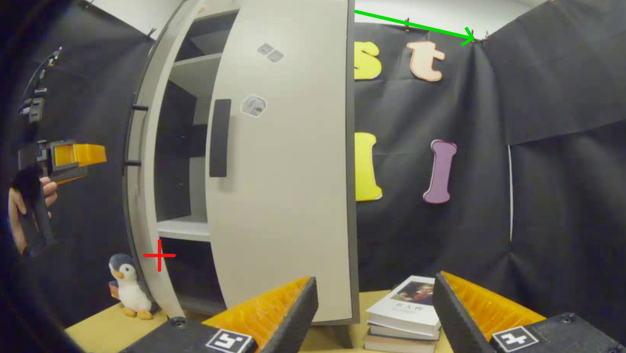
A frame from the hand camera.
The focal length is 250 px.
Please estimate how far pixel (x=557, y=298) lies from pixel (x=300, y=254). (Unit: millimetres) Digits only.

1022

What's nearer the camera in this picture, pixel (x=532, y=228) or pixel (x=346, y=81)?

pixel (x=346, y=81)

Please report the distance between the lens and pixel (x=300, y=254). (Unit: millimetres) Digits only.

424

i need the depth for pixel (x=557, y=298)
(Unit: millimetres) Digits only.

477

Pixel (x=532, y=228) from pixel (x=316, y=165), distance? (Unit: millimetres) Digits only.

949

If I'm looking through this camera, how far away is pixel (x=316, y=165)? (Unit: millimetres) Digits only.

424

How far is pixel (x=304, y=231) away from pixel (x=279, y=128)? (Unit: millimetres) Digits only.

207

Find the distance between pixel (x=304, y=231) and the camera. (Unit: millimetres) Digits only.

425

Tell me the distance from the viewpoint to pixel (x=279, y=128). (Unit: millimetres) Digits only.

421

